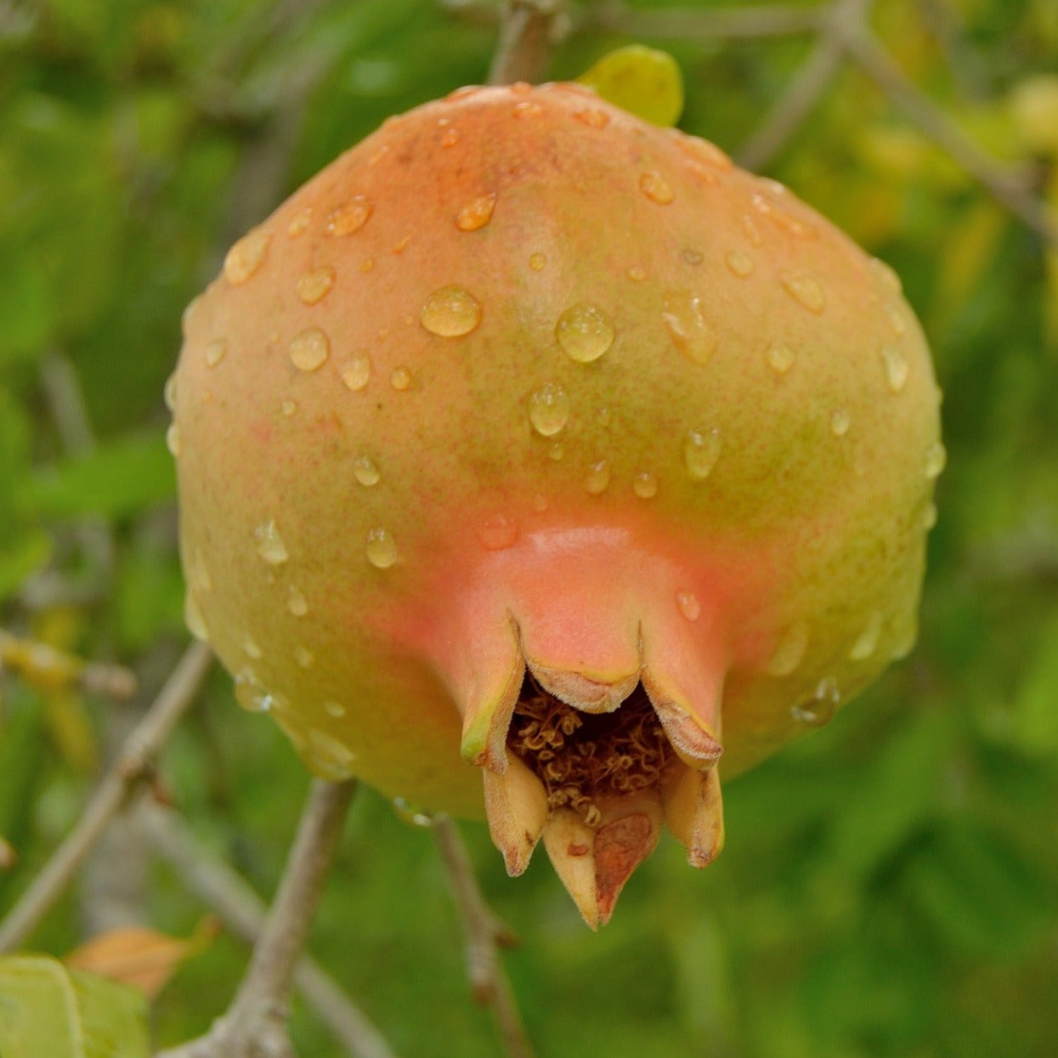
Distance between the water droplet at [689, 326] and the green leaf at [107, 480] please
Don't use digits.
=> Six inches.
Camera distance of the brown dried stamen cluster at [590, 749]? Don't use digits.
=> Eight inches.
Hey, which is nearer the camera, the yellowing leaf at [141, 955] or the surface at [514, 566]?
=> The surface at [514, 566].
